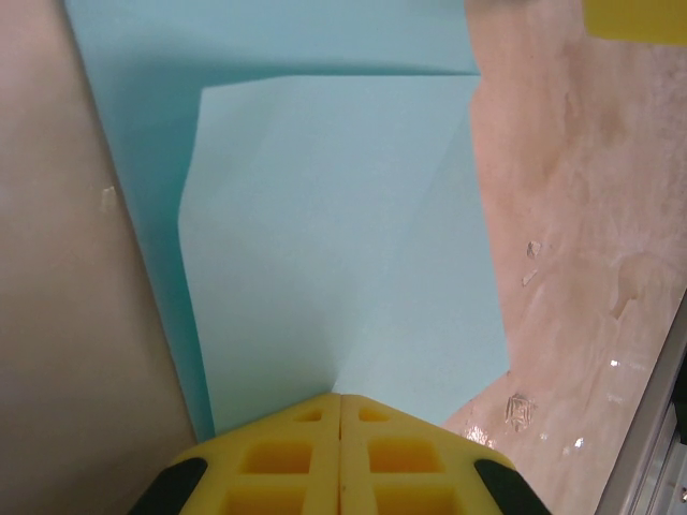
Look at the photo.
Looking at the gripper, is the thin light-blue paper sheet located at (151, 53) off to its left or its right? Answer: left
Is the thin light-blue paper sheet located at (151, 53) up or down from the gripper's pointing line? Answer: up
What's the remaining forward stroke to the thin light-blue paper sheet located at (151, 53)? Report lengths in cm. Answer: 0.5 centimeters
